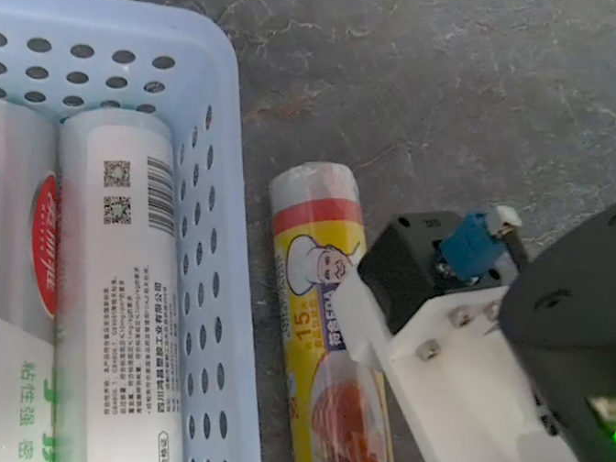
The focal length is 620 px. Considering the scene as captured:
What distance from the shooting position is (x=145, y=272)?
0.218 m

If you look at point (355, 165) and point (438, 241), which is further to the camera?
point (355, 165)

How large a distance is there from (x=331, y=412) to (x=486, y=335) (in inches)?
3.07

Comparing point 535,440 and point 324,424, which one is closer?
point 535,440

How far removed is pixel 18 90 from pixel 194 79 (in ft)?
0.222

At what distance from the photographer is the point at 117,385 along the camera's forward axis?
20.2 centimetres

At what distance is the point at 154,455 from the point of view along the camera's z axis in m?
0.202

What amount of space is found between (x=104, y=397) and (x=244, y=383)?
2.01 inches

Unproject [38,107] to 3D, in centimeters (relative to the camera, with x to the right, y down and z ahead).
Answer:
(-10.8, -4.7, 23.3)

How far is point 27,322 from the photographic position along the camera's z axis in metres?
0.196

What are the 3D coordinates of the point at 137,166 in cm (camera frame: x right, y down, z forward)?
(-6.6, -2.3, 22.8)

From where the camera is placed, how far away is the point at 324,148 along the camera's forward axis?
1.093ft

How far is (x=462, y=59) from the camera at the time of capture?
0.397 m

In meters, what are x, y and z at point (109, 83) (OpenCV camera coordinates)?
(-0.077, -0.053, 0.230)

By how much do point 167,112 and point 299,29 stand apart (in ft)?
0.405

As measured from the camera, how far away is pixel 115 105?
0.241 metres

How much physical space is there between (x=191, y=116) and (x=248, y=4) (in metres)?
0.121

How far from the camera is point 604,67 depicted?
454 millimetres

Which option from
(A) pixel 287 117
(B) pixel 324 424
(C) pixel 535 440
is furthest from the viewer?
(A) pixel 287 117

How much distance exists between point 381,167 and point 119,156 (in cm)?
16.1

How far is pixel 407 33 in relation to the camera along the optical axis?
0.383 meters

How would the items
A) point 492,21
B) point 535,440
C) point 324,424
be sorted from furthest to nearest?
point 492,21 > point 324,424 > point 535,440
